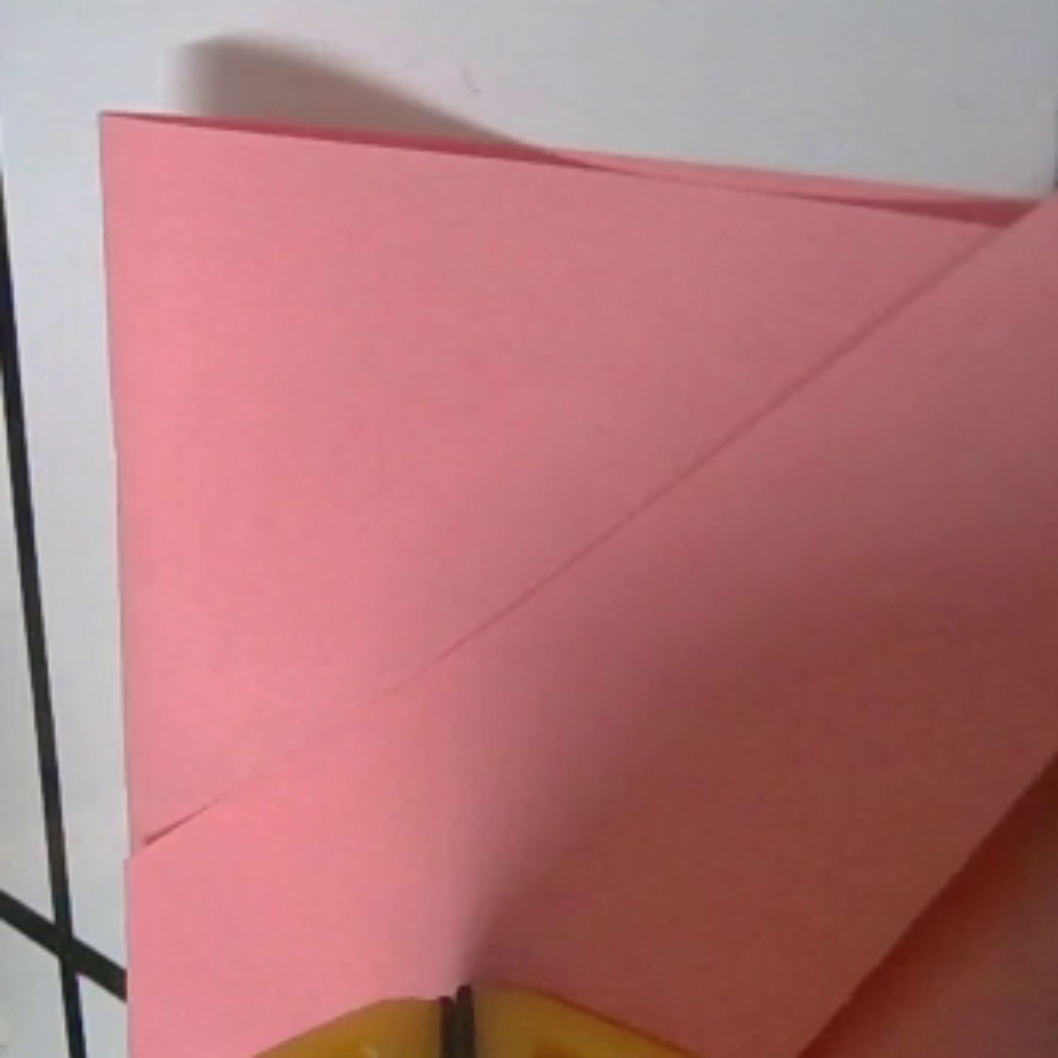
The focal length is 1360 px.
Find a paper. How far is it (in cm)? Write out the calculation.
Pixel: (695, 702)
Edge pixels: (757, 199), (801, 1046)
Size in pixels = √((801 - 757)² + (1046 - 199)²) = 848 px
Physical size ≈ 4.5 cm
Distance = focal length · physical size / size in pixels = 1360 · 4.5 / 848 = 7.2 cm
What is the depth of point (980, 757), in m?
0.064
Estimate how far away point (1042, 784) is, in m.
0.062
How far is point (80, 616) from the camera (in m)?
0.128
